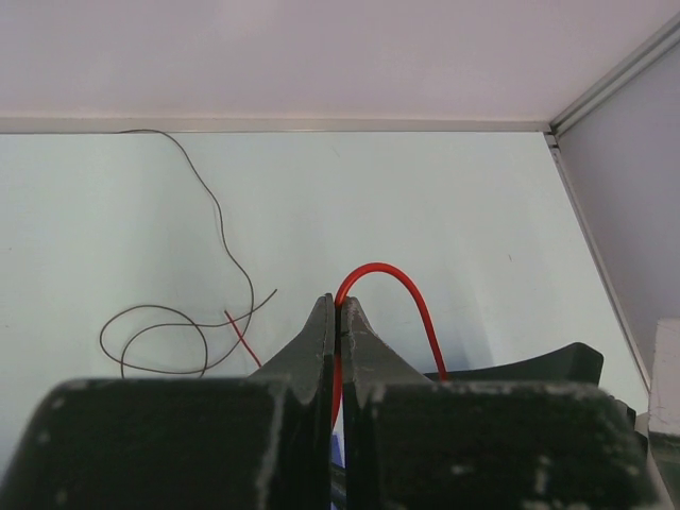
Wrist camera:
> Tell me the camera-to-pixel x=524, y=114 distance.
77.5 centimetres
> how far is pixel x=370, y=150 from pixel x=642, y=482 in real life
65.3 centimetres
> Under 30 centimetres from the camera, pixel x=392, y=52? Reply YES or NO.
NO
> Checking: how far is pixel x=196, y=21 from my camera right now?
44.9 centimetres
